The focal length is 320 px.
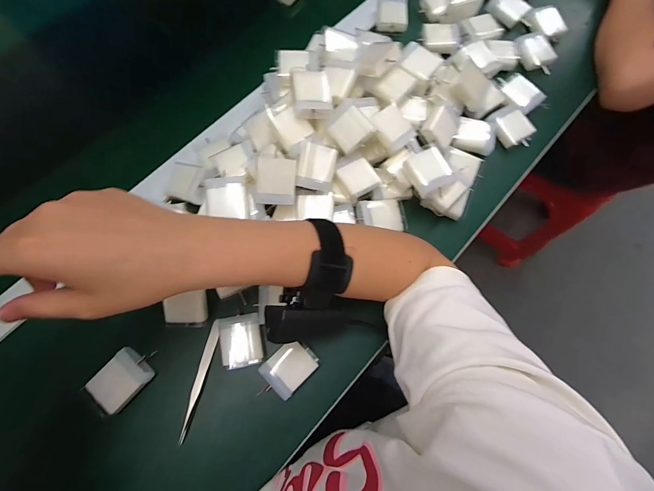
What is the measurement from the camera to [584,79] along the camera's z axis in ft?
1.497

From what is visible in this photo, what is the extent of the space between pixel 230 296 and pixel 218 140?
0.190m

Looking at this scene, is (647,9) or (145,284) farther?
(647,9)

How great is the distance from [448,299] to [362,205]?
155 millimetres

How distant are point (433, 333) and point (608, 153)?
61.3 centimetres

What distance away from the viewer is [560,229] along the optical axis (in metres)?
0.889

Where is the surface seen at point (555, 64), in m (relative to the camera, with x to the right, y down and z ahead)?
(0.334, -0.264, 0.467)

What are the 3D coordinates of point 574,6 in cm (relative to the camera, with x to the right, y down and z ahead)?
(39.2, -37.8, 50.6)

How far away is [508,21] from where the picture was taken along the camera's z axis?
0.463 meters

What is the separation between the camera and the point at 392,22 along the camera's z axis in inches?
17.75

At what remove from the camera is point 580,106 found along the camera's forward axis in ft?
1.453

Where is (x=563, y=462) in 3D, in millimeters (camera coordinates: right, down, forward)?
(108, 99, 146)

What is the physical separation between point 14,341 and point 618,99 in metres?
0.782

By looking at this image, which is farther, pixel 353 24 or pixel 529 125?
pixel 353 24

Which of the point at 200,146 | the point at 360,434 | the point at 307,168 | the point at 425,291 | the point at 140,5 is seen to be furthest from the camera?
the point at 140,5

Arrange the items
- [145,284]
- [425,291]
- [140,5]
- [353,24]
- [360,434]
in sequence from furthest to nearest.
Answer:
1. [140,5]
2. [353,24]
3. [360,434]
4. [425,291]
5. [145,284]

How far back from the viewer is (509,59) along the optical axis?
0.439 m

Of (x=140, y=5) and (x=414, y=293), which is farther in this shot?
(x=140, y=5)

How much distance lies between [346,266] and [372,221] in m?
0.124

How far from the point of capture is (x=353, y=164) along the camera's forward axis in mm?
364

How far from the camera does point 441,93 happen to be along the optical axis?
1.291ft

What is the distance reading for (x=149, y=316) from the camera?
1.089ft

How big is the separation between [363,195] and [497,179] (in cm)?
17.7
